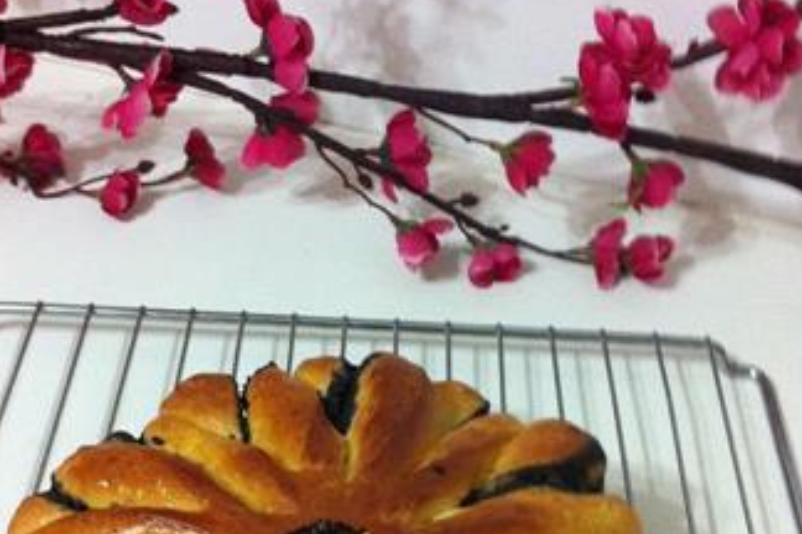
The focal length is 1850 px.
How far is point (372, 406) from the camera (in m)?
0.65
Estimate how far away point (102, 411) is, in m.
0.76
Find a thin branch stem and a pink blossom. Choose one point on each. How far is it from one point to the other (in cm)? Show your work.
Thin branch stem: pixel (377, 169), depth ~ 77.9 cm
Pink blossom: pixel (758, 43), depth ~ 72.4 cm
Gap in the image plane ~ 15.4 cm
Depth gap = 77.9 - 72.4 = 5.5 cm
Total distance = sqrt(gap in the image plane**2 + depth gap**2) = sqrt(15.4**2 + 5.5**2) = 16.4 cm
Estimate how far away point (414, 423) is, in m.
0.64
